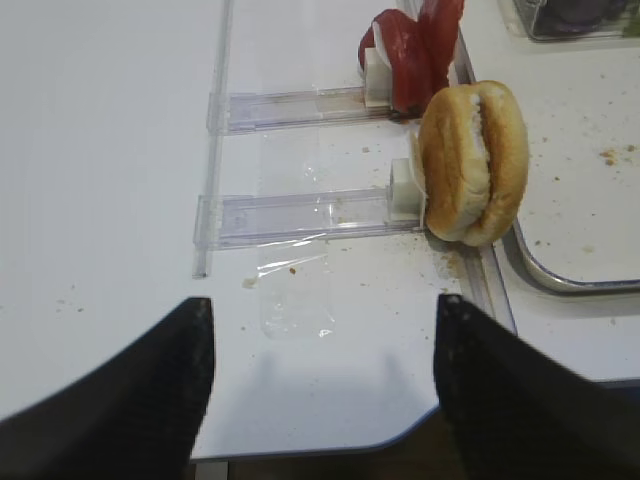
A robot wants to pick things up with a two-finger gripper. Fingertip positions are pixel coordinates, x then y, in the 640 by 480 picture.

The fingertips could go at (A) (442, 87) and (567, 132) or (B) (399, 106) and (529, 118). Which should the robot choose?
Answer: B

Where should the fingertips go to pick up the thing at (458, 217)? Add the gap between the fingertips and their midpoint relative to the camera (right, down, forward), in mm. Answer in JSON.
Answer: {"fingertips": [[379, 161], [535, 138]], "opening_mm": 87, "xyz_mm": [76, -37, 272]}

